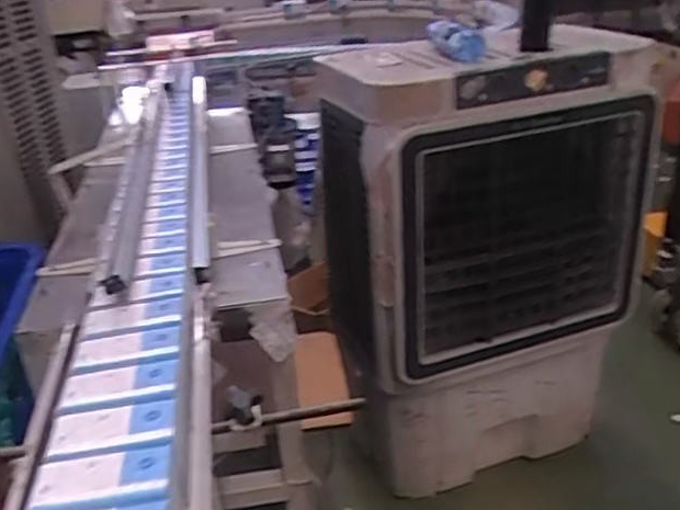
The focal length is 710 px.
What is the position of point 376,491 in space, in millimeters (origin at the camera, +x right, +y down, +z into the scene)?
(90, 586, 1758)

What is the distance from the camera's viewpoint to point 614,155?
60.71 inches

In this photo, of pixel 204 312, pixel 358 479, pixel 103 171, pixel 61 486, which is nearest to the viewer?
pixel 61 486

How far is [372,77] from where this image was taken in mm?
1376

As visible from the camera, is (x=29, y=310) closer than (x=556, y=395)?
Yes

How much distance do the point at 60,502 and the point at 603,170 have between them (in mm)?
1322

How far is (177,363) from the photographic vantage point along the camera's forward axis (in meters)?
0.77

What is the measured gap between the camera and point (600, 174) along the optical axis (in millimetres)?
1562

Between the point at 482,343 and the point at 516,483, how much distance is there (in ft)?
1.49

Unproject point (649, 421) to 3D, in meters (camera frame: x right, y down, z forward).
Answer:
(0.862, 0.464, 2.006)

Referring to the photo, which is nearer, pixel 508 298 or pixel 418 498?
pixel 508 298

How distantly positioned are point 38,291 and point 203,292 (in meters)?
0.30

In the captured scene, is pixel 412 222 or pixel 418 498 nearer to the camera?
pixel 412 222

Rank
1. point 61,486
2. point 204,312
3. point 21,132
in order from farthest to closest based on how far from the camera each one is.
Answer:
point 21,132, point 204,312, point 61,486

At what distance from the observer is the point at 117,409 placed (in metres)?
0.69

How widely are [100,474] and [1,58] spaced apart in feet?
3.42

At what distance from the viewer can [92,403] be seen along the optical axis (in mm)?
708

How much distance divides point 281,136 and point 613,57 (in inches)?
42.92

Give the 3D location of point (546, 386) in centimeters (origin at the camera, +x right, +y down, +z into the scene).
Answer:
(51.1, 32.6, 177.2)

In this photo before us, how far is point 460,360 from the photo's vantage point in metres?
1.61

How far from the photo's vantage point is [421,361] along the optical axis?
1.57m

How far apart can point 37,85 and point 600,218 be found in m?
1.26

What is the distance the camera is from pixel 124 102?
2.37m
